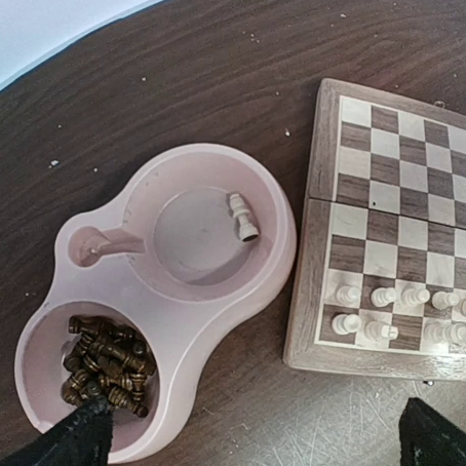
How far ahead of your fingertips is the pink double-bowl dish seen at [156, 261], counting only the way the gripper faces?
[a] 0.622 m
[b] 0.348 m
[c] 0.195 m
c
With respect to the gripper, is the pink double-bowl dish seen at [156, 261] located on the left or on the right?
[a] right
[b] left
b
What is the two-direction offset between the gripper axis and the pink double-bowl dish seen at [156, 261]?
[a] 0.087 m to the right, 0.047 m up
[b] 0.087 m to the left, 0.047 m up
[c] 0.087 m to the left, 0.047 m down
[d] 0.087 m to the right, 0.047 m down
c
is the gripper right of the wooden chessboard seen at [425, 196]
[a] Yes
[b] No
b
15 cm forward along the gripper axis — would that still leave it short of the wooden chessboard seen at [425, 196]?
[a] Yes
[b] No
a
